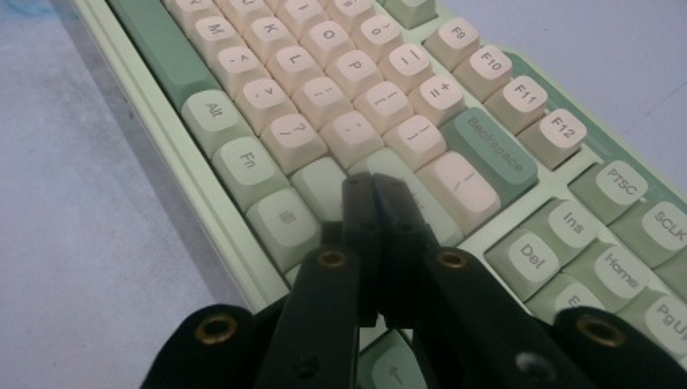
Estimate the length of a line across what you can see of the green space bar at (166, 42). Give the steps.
True size ≈ 1.7 cm
Opposite edges: (144, 58), (181, 32)
Apparent size = sqrt((181 - 144)^2 + (58 - 32)^2) = 45 px
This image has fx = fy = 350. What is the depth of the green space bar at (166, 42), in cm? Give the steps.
Distance from the camera = focal length * true size / apparent size = 350 * 1.7 / 45 = 13.2 cm
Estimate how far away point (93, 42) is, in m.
0.16
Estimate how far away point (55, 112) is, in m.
0.14
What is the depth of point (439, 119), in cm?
13.1
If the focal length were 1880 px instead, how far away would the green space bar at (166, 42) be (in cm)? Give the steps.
Distance from the camera = focal length * true size / apparent size = 1880 * 1.7 / 45 = 71.0 cm
